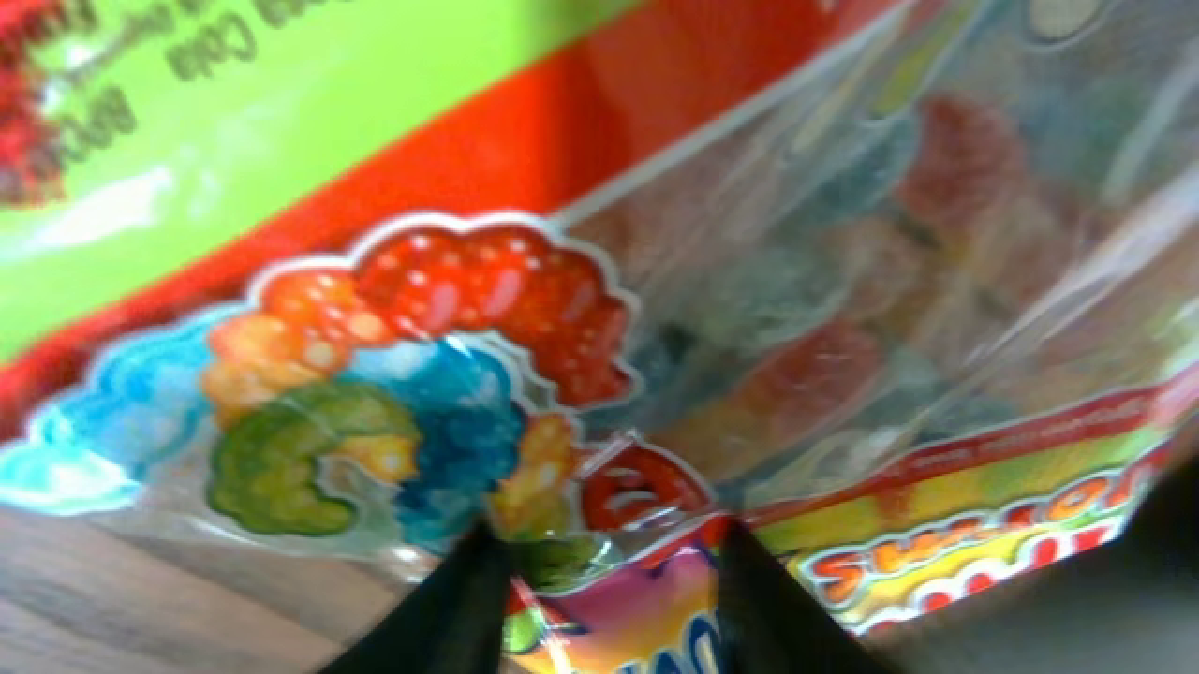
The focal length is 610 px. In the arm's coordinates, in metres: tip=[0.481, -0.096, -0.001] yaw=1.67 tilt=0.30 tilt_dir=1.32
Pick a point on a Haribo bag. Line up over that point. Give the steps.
Haribo bag: at (592, 272)
Where the gripper would land: (598, 552)
Offset right in the image ≈ 0.000 m
Offset up in the image ≈ 0.047 m
Image right, in the arm's axes = (cos(yaw), sin(yaw)) = (cos(1.67), sin(1.67)) = (-0.099, 0.995)
Image up, in the arm's axes = (-sin(yaw), cos(yaw)) = (-0.995, -0.099)
Move = offset right × image right + offset up × image up = 0.000 × (-0.099, 0.995) + 0.047 × (-0.995, -0.099) = (-0.047, -0.005) m
New position = tip + move = (0.481, -0.096) + (-0.047, -0.005) = (0.434, -0.101) m
Length of the move = √((-0.047)² + (-0.005)²) = 0.047 m
Already lined up (within 0.02 m)? 0.047 ≥ 0.02, so no
